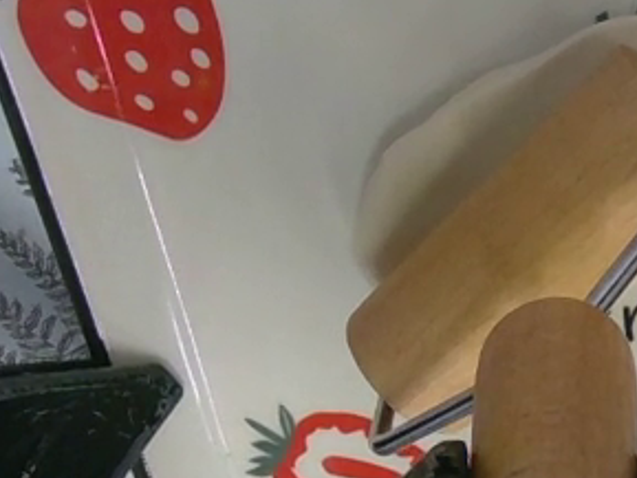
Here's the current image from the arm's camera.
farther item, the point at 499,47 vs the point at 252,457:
The point at 252,457
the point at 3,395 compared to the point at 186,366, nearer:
The point at 3,395
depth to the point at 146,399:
0.273 m
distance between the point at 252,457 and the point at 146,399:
0.039 m
